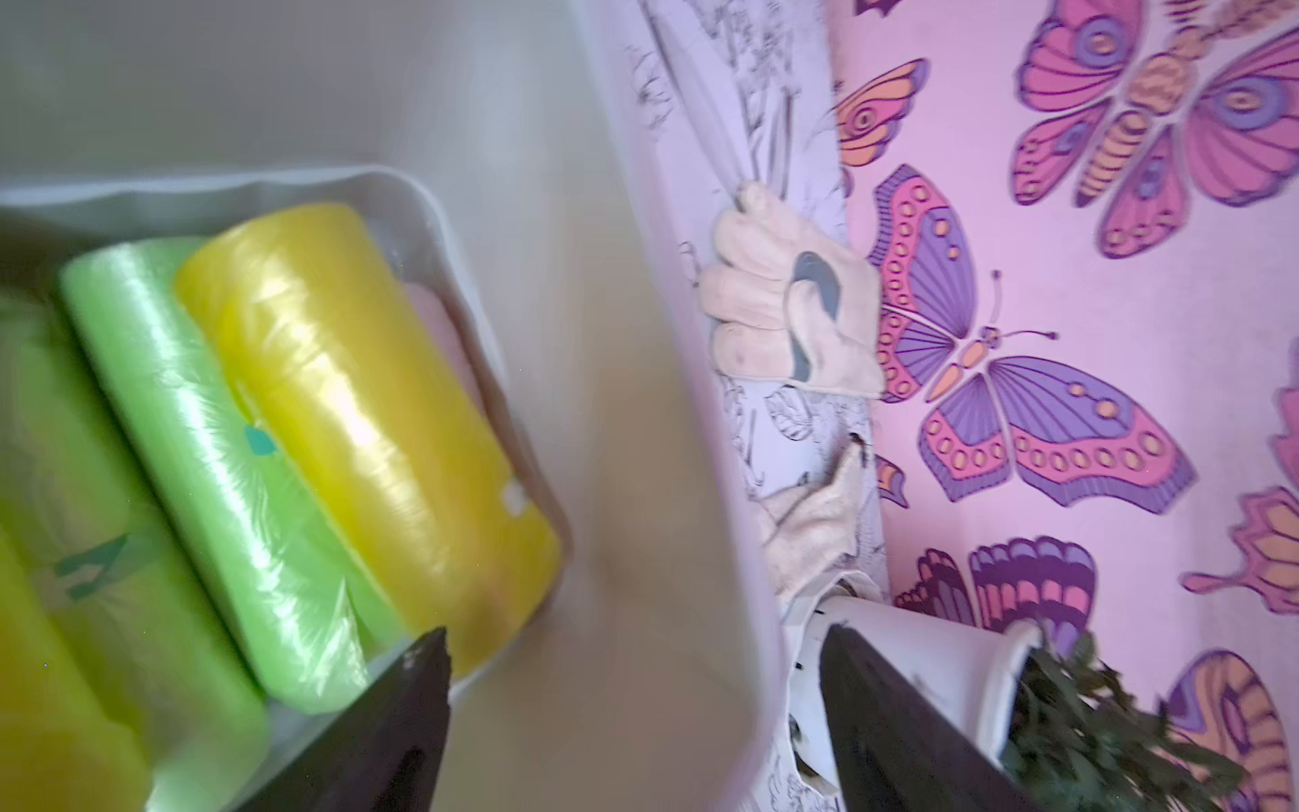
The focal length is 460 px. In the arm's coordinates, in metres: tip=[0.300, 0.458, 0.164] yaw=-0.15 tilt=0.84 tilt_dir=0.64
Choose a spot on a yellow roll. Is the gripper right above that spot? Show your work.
Yellow roll: at (365, 422)
Where the gripper would land: (512, 582)
Gap right in the image ~ -0.044 m
Gap up in the image ~ 0.047 m
Image right, in the arm's axes = (cos(yaw), sin(yaw)) = (cos(-0.15), sin(-0.15)) = (0.989, -0.149)
Image up, in the arm's axes = (-sin(yaw), cos(yaw)) = (0.149, 0.989)
Move = gap right * image right + gap up * image up = -0.044 * (0.989, -0.149) + 0.047 * (0.149, 0.989) = (-0.037, 0.053) m
Goal = tip + move = (0.300, 0.458) + (-0.037, 0.053) = (0.263, 0.511) m
Distance to move = sqrt((-0.037)**2 + 0.053**2) = 0.065 m
Lined up (within 0.02 m)? 0.065 >= 0.02, so no
